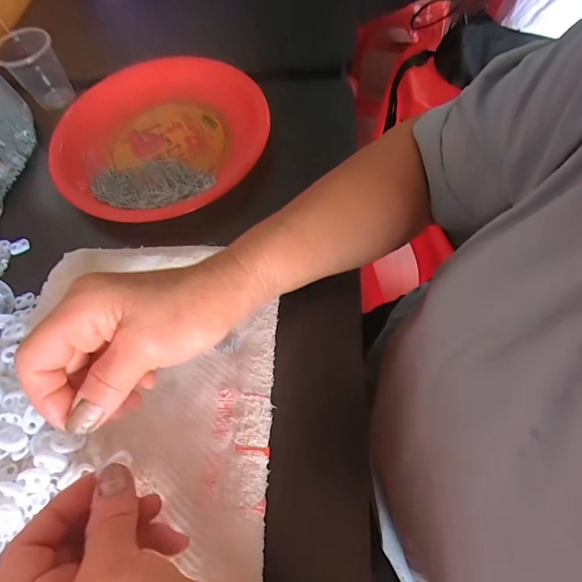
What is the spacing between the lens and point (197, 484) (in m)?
0.264

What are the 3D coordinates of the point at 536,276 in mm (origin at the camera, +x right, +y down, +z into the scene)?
(132, -8, 202)

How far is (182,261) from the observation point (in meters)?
0.338

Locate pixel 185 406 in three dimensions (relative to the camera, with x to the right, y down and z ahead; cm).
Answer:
(-8.0, 8.8, 28.7)

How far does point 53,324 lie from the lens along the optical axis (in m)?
0.184

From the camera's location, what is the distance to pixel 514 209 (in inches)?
9.55

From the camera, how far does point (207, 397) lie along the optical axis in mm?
287

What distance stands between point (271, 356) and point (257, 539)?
0.401 feet

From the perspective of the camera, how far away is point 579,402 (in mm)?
175

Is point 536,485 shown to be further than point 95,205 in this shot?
No

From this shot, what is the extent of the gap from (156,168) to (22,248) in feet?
0.502

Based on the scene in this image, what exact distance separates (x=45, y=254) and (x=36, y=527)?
398 mm

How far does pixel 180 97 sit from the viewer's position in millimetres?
445

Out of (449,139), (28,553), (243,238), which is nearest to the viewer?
(28,553)

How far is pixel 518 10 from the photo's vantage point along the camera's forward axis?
1.184 meters

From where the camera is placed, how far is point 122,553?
0.170 m

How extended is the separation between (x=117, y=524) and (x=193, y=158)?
33.5 cm

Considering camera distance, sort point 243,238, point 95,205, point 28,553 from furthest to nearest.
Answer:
point 95,205, point 243,238, point 28,553

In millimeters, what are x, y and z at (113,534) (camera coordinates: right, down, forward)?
(-84, 115, 178)

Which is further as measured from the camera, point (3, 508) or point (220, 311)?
point (3, 508)

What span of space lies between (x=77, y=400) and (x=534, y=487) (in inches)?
9.31

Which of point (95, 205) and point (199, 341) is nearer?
point (199, 341)

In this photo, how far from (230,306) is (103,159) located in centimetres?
29.1
